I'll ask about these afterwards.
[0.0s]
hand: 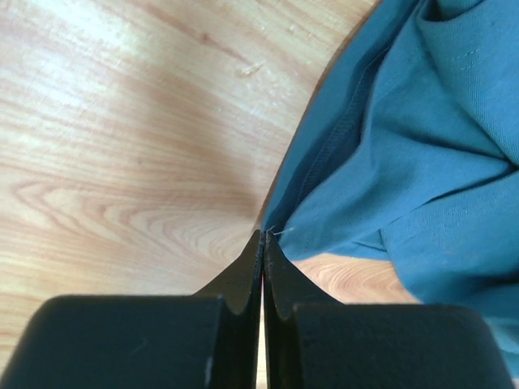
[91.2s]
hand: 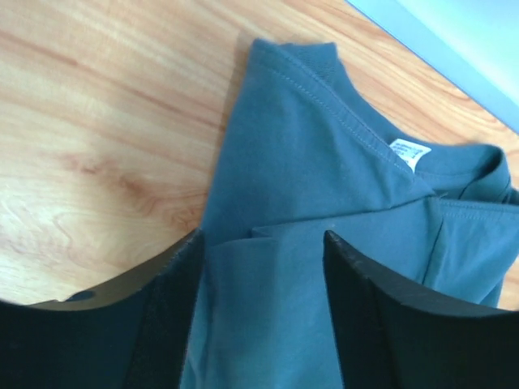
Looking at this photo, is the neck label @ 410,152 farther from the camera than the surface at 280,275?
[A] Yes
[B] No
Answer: A
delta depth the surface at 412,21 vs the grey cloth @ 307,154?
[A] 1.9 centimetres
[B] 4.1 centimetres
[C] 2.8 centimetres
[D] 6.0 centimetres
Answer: B
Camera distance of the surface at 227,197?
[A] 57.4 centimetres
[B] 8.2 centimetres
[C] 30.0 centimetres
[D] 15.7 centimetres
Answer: D
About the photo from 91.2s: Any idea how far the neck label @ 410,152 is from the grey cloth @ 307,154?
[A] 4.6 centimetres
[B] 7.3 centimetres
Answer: B
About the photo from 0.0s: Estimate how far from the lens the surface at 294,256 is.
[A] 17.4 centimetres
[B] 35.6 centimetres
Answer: A
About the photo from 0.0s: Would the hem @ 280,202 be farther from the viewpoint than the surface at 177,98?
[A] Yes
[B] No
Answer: A
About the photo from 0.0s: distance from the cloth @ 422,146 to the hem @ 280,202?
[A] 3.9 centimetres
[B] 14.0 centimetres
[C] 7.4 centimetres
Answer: C
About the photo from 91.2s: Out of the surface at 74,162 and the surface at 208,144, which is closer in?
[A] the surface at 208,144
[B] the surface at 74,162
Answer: B
